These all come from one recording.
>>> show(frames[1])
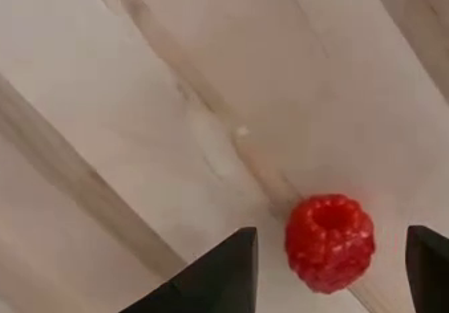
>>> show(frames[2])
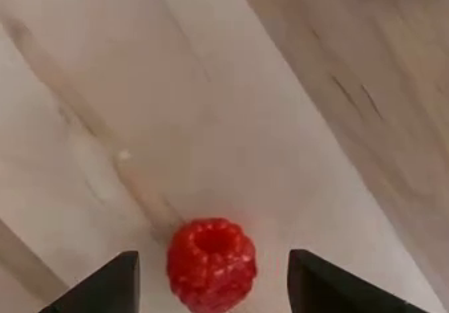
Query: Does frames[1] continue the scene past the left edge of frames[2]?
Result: yes
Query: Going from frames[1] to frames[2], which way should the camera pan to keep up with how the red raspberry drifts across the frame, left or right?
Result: left
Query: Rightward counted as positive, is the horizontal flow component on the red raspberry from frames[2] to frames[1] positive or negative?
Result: positive
